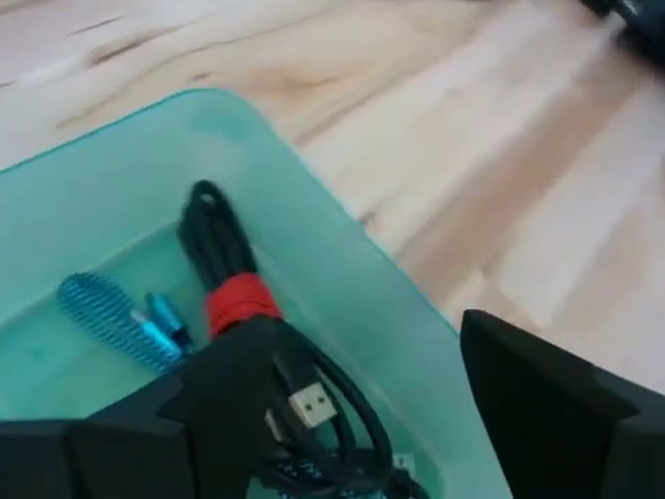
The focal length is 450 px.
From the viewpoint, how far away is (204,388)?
6.7cm

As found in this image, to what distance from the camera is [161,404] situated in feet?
0.204

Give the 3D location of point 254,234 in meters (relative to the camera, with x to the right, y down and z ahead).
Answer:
(-0.036, -0.007, 0.207)

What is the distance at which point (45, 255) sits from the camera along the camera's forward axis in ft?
0.582

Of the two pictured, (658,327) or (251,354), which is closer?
(251,354)

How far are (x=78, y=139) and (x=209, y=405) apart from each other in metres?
0.187

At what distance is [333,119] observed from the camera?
0.827ft

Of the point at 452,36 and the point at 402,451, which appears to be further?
the point at 452,36

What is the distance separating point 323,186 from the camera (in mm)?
230

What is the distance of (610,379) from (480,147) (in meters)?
0.225

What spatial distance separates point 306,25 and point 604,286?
23.5cm

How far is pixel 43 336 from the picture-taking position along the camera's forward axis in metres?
0.165

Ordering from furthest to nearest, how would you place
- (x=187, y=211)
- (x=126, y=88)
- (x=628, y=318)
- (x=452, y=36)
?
(x=452, y=36)
(x=628, y=318)
(x=126, y=88)
(x=187, y=211)

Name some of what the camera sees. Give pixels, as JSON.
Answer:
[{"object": "red tie", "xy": [241, 300]}, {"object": "teal-blue cable", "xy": [122, 312]}]

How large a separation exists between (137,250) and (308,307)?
7.7 cm

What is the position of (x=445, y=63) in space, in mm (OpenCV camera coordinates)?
(76, -125, 302)

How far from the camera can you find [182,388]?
0.067m

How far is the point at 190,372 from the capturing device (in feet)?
0.239
